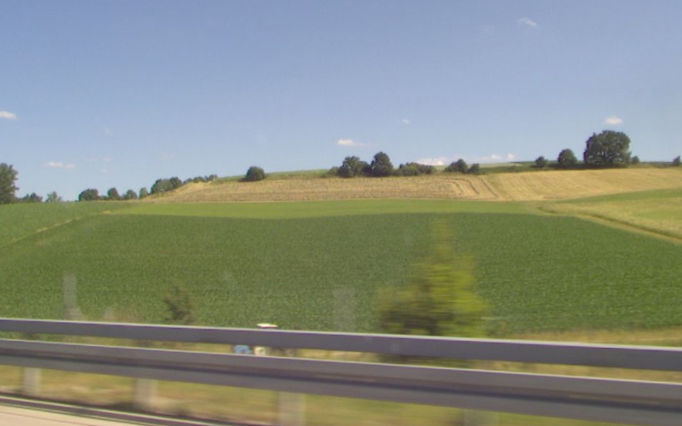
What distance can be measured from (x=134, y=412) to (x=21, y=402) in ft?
5.93

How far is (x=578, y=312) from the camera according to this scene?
77002mm

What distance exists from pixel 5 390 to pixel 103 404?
204 cm

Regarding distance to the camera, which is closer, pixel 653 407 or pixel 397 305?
pixel 653 407

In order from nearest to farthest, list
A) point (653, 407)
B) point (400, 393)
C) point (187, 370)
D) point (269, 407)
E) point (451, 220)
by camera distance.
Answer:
point (653, 407) < point (400, 393) < point (187, 370) < point (269, 407) < point (451, 220)

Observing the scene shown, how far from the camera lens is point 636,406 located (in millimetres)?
5368

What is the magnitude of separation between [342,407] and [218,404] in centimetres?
139

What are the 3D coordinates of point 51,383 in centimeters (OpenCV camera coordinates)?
(-397, 226, 1028)

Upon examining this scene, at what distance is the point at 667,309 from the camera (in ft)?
248

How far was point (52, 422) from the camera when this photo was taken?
770cm

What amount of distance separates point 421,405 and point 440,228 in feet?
24.9

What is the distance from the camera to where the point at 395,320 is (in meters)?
13.1

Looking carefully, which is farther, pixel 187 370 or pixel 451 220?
pixel 451 220

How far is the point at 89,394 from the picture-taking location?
359 inches

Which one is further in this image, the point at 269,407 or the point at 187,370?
the point at 269,407

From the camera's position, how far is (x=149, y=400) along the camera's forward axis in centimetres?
836

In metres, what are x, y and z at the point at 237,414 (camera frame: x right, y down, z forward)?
(-1.10, 2.05, 7.91)

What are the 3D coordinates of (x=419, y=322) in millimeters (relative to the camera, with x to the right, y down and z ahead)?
(1351, 1823, 12931)

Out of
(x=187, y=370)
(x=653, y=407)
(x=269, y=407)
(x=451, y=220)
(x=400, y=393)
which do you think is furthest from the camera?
(x=451, y=220)

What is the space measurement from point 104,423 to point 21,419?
3.03 feet

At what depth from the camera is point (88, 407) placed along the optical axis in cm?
845

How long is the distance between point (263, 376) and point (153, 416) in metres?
1.60

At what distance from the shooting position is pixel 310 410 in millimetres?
7952
